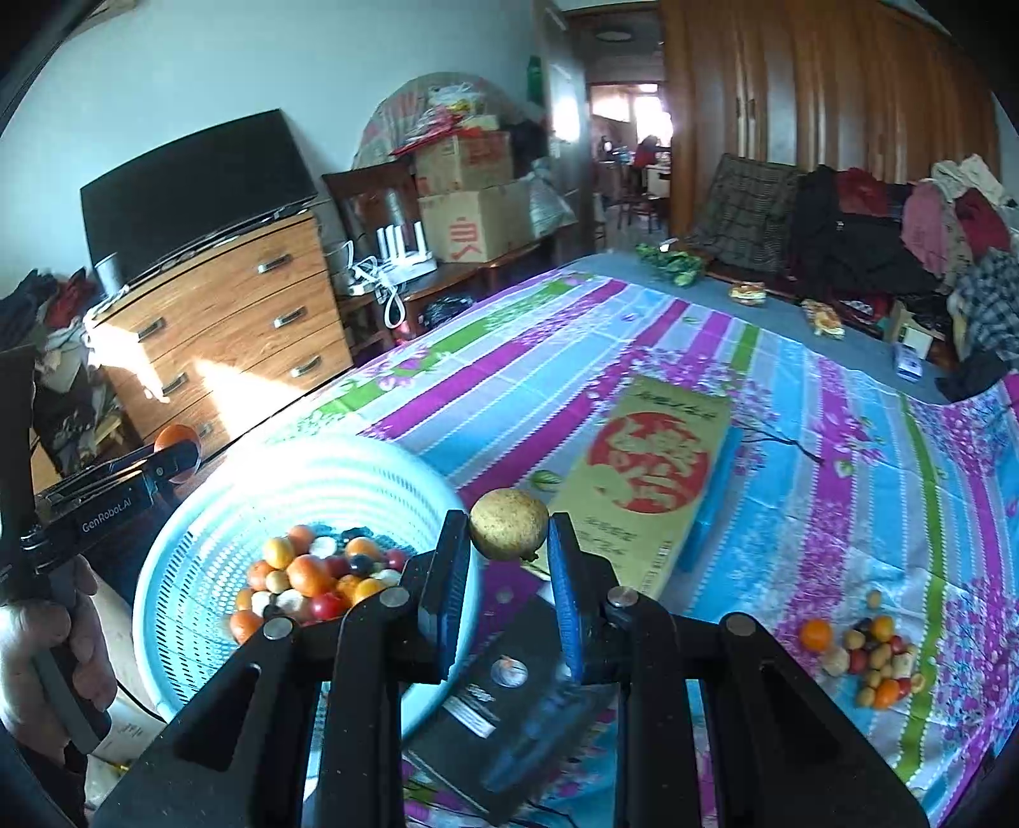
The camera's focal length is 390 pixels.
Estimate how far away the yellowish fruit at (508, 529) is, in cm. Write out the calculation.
True span ~ 2.2 cm
Edges: (508, 488), (508, 561)
Apparent span = 561 - 488 = 73 px
Depth = focal length * true span / apparent span = 390 * 2.2 / 73 = 11.8 cm
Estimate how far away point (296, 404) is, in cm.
116.5
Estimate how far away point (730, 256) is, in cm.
149.4
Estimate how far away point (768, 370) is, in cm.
66.1
